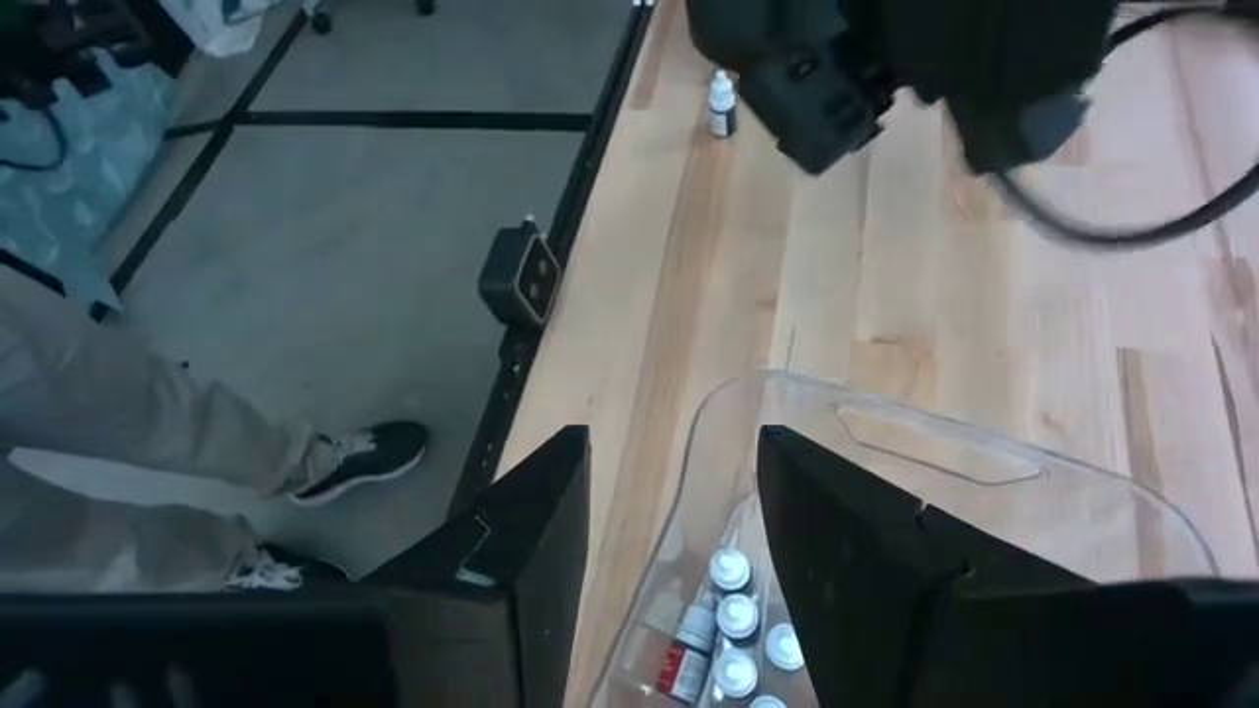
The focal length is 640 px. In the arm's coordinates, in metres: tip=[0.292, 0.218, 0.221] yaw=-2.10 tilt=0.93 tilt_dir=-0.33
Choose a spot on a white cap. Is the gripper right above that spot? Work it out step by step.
White cap: at (783, 661)
Going straight down, the gripper lands at: (772, 627)
Gap right in the image ≈ 0.004 m
Gap up in the image ≈ -0.015 m
Image right, in the arm's axes = (cos(yaw), sin(yaw)) = (cos(-2.10), sin(-2.10)) = (-0.505, -0.863)
Image up, in the arm's axes = (-sin(yaw), cos(yaw)) = (0.863, -0.505)
Move = gap right × image right + gap up × image up = 0.004 × (-0.505, -0.863) + (-0.015) × (0.863, -0.505) = (-0.015, 0.004) m
Goal = tip + move = (0.292, 0.218) + (-0.015, 0.004) = (0.277, 0.222) m
Distance to move = √((-0.015)² + 0.004²) = 0.016 m
Lined up (within 0.02 m)? 0.016 < 0.02, so yes
